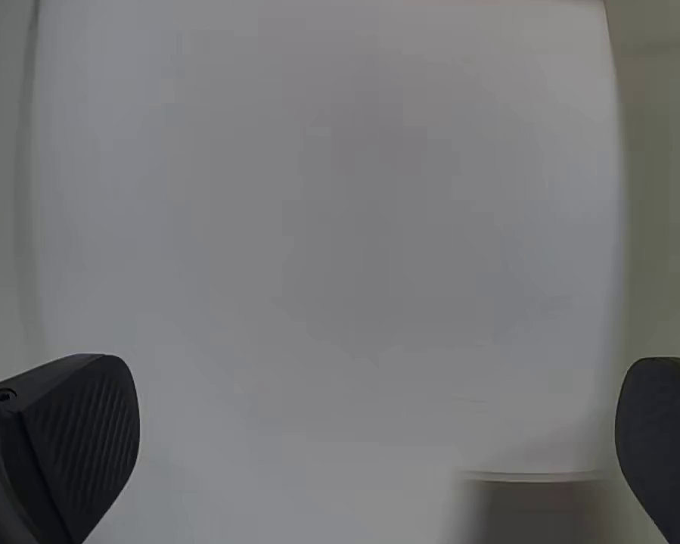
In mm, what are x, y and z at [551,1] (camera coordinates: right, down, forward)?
(572, -700, 888)

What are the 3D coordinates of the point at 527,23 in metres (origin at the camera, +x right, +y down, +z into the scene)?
(0.505, -0.643, 0.933)

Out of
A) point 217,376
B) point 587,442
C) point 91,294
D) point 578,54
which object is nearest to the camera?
point 578,54

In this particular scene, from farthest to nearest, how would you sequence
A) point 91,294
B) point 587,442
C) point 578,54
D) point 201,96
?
point 91,294
point 201,96
point 587,442
point 578,54

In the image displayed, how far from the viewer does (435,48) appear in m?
1.049

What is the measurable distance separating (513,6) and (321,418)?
144.3cm

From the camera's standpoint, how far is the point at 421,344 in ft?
4.208

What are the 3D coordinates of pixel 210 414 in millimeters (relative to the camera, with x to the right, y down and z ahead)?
(-526, 603, 1703)

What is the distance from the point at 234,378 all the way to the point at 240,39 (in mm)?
1219

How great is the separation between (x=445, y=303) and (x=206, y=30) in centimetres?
122.4

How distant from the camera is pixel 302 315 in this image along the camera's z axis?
1414 mm

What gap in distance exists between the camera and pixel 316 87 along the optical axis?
1.212 meters

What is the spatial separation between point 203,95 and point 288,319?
827 millimetres

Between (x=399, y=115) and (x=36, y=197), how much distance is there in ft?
6.562

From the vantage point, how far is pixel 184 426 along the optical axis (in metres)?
1.793

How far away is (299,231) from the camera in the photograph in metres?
1.348

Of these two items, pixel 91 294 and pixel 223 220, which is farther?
pixel 91 294

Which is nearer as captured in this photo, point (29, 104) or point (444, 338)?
point (444, 338)

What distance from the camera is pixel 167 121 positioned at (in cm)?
146.7

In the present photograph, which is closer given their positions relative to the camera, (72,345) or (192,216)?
(192,216)

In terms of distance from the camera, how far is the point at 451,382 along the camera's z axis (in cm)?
127.8

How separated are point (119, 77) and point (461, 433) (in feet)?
6.093

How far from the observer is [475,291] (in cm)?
118.1
